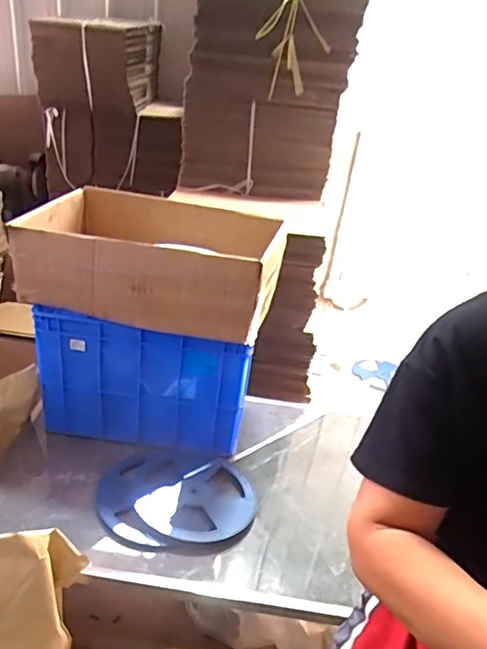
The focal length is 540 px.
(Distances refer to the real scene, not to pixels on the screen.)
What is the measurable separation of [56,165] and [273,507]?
166.7 cm

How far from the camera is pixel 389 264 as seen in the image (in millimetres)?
2624

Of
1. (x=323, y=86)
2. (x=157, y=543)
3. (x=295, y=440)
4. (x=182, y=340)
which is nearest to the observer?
(x=157, y=543)

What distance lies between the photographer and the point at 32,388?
1386 mm

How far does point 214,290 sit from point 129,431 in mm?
472

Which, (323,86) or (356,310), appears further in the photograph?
(356,310)

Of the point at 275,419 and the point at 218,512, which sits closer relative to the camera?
the point at 218,512

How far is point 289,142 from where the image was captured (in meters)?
1.887

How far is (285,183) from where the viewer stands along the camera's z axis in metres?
1.936

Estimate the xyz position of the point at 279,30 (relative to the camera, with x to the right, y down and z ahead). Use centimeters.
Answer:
(9.6, -85.1, 170.4)

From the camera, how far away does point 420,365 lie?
1.836 ft

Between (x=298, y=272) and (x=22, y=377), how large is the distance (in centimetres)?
84.0

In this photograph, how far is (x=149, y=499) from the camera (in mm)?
1263

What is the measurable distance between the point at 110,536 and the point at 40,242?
2.315 feet

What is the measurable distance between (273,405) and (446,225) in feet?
4.455

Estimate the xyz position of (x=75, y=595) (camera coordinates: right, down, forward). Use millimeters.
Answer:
(-460, 744, 1371)

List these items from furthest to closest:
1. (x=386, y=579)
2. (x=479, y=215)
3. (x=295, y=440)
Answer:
(x=479, y=215)
(x=295, y=440)
(x=386, y=579)

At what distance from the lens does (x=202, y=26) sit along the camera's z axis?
171.5cm

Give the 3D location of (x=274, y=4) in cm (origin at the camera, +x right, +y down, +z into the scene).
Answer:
(8.1, -90.2, 166.5)

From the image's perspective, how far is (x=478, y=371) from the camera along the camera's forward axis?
0.532 meters

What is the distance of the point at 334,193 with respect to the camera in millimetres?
2516

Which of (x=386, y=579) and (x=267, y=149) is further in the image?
(x=267, y=149)

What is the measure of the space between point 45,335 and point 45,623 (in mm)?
670
